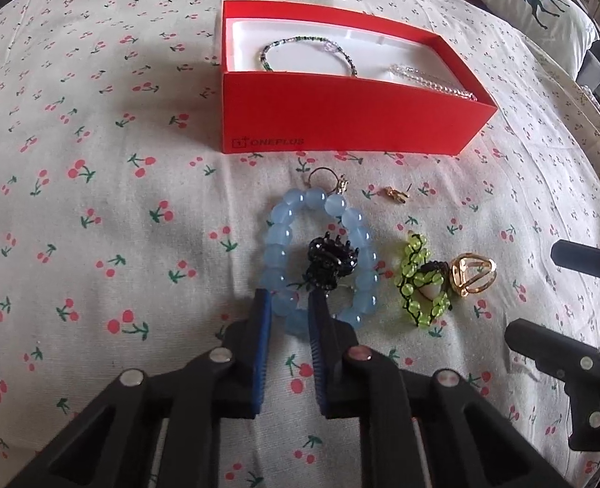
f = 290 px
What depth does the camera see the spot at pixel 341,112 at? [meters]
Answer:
Roughly 0.14 meters.
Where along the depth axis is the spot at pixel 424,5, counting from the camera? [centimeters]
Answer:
Roughly 32 centimeters.
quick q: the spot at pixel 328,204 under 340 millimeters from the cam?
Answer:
Yes.
